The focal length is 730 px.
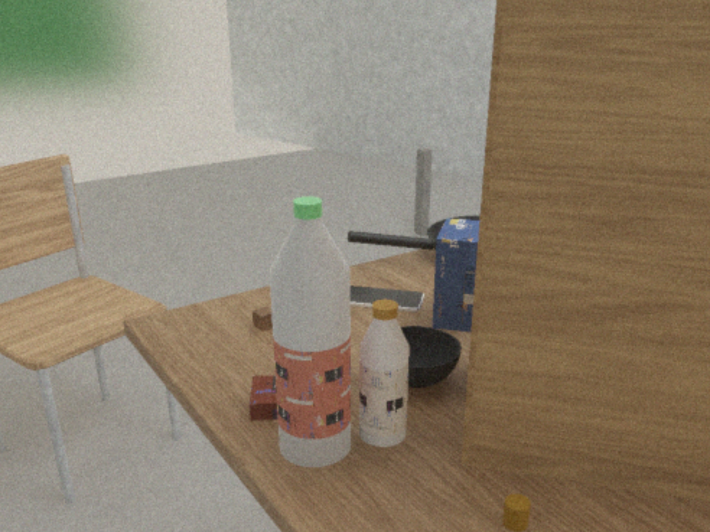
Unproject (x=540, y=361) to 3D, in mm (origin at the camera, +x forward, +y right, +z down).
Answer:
(777, 199, 102)

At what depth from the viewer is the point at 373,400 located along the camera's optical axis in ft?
2.828

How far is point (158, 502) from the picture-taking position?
6.591 feet

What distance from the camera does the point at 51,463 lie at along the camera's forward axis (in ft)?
7.137

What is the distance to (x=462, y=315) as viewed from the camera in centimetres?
116.2

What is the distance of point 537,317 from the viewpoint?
29.91 inches

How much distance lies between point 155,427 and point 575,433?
1826 millimetres

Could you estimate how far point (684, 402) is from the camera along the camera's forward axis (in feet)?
2.475

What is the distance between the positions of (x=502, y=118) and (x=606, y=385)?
30.3cm

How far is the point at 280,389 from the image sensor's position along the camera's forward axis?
82.8 centimetres

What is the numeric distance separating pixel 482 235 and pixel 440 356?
350 millimetres

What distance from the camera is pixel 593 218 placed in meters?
0.709

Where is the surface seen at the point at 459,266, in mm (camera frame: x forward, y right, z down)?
(1133, 162, 1)
